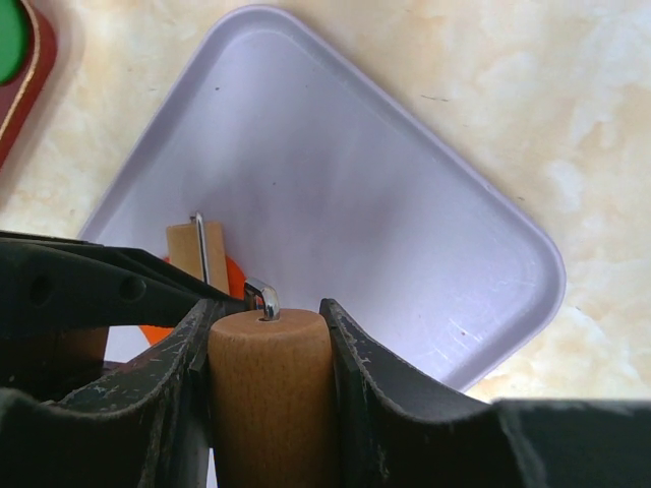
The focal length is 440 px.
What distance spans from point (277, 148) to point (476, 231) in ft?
0.37

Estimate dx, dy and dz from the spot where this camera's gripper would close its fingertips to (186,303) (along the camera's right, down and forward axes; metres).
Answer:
(-0.030, -0.001, 0.001)

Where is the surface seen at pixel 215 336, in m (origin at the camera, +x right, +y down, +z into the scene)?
(-0.026, 0.022, 0.101)

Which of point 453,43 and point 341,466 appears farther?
point 453,43

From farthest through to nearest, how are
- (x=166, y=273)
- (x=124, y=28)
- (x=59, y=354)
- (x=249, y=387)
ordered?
(x=124, y=28) > (x=166, y=273) > (x=59, y=354) > (x=249, y=387)

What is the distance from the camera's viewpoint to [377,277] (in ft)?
0.79

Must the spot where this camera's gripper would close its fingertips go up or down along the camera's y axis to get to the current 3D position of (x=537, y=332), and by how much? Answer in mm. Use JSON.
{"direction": "down", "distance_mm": 24}

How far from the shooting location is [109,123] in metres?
0.26

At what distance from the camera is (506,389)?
0.24 m

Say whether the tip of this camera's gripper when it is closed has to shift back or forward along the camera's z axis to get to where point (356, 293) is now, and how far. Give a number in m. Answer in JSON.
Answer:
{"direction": "forward", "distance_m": 0.097}

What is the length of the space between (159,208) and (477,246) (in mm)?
181

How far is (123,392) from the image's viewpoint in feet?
0.23

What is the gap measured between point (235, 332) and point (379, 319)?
0.508 feet

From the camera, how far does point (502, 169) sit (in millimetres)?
220

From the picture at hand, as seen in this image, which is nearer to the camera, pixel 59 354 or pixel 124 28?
pixel 59 354

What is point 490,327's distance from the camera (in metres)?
0.23

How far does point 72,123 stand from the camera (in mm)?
261

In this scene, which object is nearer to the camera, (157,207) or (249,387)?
(249,387)

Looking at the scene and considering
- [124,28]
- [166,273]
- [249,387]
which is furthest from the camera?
[124,28]

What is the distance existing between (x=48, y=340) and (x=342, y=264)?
0.15 meters

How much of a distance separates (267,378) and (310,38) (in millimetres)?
186

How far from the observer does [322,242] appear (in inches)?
9.55

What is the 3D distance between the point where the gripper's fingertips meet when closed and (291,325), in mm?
44

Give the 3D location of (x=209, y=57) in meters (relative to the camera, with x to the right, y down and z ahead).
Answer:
(-0.064, -0.102, 0.236)

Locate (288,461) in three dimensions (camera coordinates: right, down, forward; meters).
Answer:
(-0.008, 0.048, 0.095)

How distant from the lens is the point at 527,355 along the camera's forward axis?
0.23 meters
